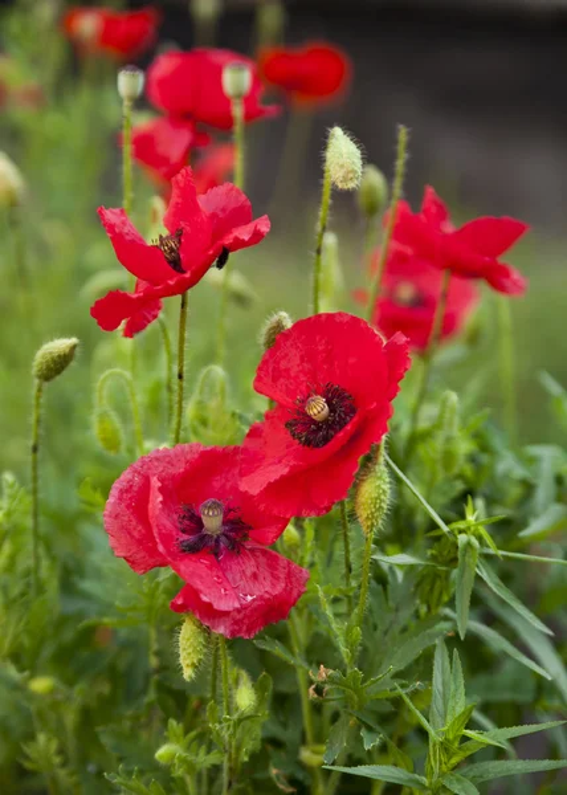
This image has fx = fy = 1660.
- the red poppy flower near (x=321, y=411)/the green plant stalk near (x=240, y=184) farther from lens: the green plant stalk
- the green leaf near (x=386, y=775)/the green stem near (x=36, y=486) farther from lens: the green stem
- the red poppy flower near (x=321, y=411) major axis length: 73 mm
